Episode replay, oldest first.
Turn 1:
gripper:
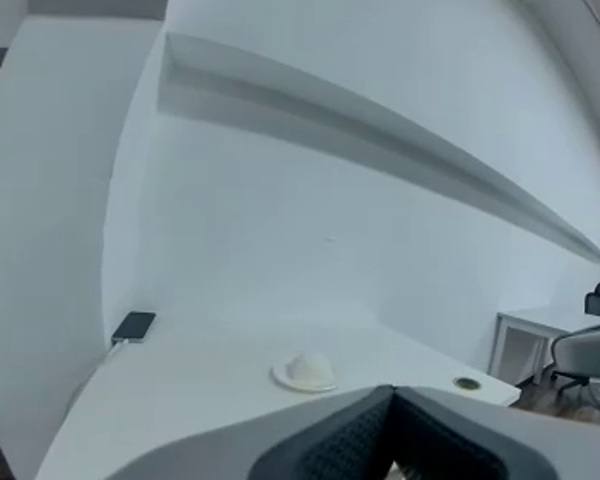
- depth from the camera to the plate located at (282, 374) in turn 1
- Approximately 47.4 cm
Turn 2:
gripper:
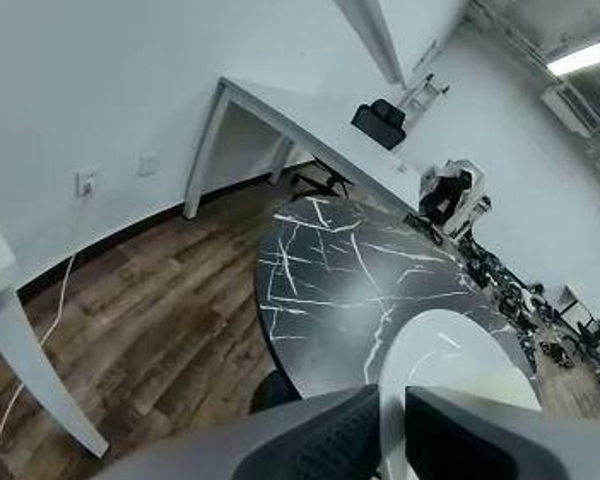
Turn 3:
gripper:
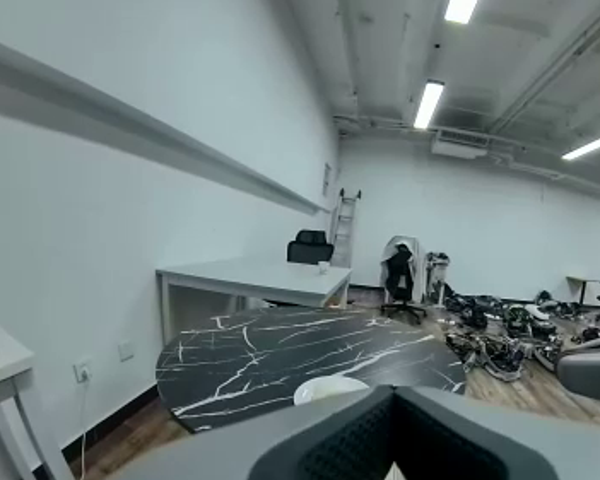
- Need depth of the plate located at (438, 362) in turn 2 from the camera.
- Approximately 11.5 cm
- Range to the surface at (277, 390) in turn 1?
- Approximately 43.9 cm
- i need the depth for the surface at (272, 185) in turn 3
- Approximately 268.1 cm
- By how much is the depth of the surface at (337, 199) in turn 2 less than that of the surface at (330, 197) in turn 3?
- 398.3 cm
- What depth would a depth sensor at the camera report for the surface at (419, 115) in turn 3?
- Approximately 299.9 cm
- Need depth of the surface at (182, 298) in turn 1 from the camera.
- Approximately 73.5 cm
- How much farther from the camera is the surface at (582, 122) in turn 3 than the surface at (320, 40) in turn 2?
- 100.1 cm
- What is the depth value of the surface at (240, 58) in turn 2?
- Approximately 102.3 cm
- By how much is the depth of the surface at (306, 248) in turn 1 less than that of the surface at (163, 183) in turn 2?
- 33.6 cm
